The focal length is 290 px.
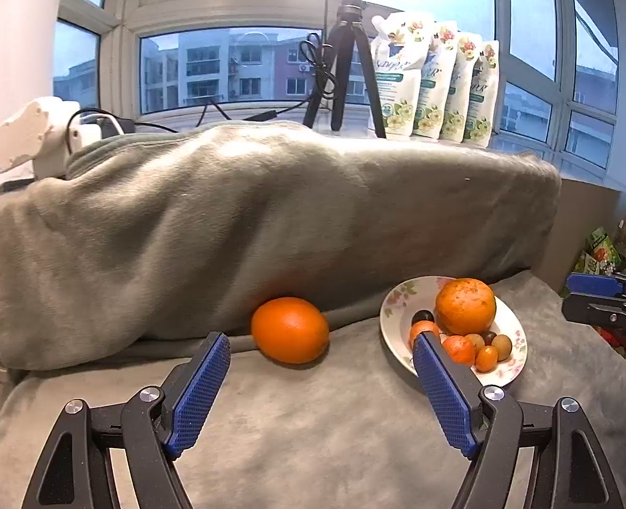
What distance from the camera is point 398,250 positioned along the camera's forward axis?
0.988 feet

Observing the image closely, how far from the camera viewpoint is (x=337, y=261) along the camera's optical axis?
0.270m

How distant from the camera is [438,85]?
0.394 metres

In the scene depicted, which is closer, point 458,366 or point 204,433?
point 458,366

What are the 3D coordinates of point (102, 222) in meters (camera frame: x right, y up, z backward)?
(-0.159, 0.025, -0.175)

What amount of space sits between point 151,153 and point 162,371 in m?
0.207

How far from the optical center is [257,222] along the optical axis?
0.786ft

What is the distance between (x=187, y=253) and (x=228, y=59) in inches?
34.78

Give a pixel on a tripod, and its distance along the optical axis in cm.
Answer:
[345,53], 30.1 cm

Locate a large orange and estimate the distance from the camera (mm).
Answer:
(464, 305), 276 mm

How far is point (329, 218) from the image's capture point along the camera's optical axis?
0.245 metres

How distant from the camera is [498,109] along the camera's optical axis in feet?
3.572

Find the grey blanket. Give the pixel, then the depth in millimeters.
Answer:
(257, 228), 243 millimeters

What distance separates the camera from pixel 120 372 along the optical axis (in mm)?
235

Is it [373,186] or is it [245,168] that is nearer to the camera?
[245,168]

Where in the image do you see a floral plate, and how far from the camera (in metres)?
(390, 322), 0.294 metres

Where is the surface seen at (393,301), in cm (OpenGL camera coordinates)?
(9.3, -5.4, -32.0)

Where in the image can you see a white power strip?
(36, 133)

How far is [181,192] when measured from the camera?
200mm

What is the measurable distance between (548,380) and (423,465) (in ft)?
0.635

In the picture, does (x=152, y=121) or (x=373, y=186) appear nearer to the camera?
(x=373, y=186)

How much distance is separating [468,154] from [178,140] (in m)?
0.304
